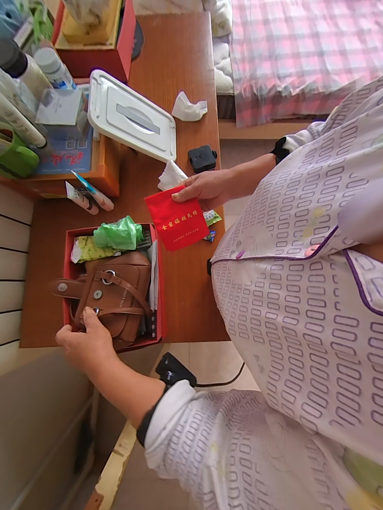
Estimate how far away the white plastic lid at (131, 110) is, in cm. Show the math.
Opposite edges: (88, 95), (176, 150)
True span ≈ 30.2 cm
Span in pixels = sqrt((176 - 88)^2 + (150 - 95)^2) = 104 px
Focal length ≈ 180 px
Depth = focal length * true span / span in pixels = 180 * 30.2 / 104 = 52.3 cm
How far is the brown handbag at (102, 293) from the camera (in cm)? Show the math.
Opposite edges: (117, 256), (117, 350)
True span ≈ 20.6 cm
Span in pixels = 350 - 256 = 94 px
Depth = focal length * true span / span in pixels = 180 * 20.6 / 94 = 39.4 cm
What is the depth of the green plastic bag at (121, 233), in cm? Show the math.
Opposite edges: (93, 233), (142, 233)
True span ≈ 11.5 cm
Span in pixels = 142 - 93 = 49 px
Depth = focal length * true span / span in pixels = 180 * 11.5 / 49 = 42.2 cm
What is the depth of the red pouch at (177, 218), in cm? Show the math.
Opposite edges: (166, 190), (188, 246)
True span ≈ 12.2 cm
Span in pixels = sqrt((188 - 166)^2 + (246 - 190)^2) = 60 px
Depth = focal length * true span / span in pixels = 180 * 12.2 / 60 = 36.6 cm
